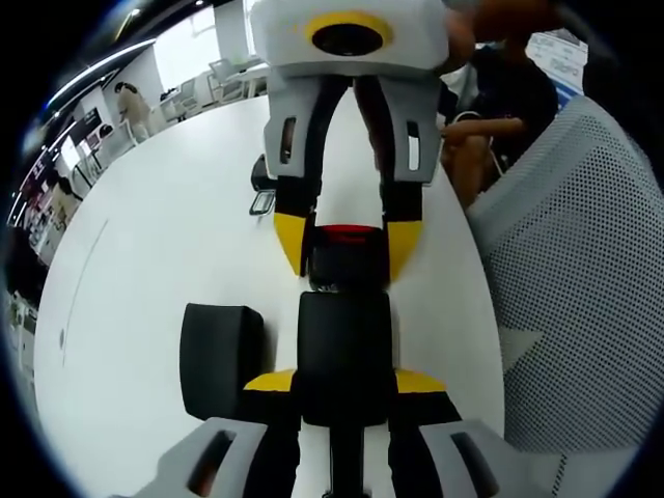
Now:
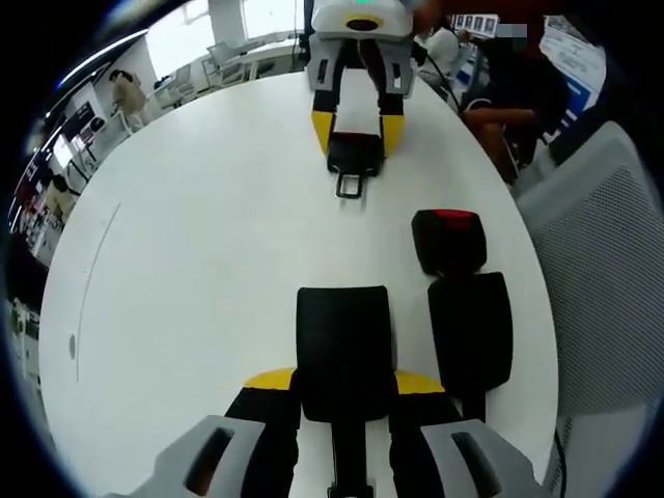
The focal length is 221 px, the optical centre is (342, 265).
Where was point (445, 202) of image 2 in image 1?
[361, 220]
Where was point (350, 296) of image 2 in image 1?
[212, 313]
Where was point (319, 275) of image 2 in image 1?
[218, 293]
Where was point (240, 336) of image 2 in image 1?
[161, 339]
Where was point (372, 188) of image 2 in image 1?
hidden
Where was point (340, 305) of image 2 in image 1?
[204, 320]
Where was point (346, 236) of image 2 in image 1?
[247, 258]
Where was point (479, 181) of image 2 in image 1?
hidden
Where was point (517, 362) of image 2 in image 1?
hidden
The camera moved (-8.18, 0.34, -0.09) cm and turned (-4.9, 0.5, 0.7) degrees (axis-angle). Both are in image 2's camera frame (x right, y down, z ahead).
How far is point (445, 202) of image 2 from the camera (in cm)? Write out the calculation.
In image 1: (361, 220)
Lens distortion: too large to triangulate
Depth by eye ≈ 18.4 cm
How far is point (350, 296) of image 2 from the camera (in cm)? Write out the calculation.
In image 1: (212, 313)
Lens distortion: too large to triangulate
Depth by eye ≈ 11.5 cm
